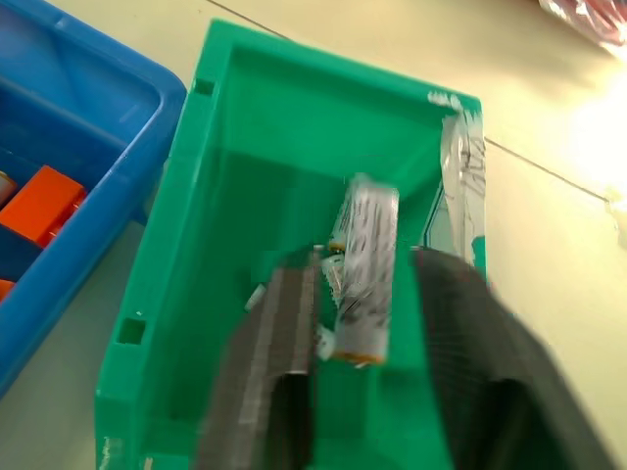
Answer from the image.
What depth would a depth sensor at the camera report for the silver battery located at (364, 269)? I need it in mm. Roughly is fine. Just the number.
156
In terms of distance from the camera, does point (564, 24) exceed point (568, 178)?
yes
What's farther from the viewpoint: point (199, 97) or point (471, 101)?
point (471, 101)
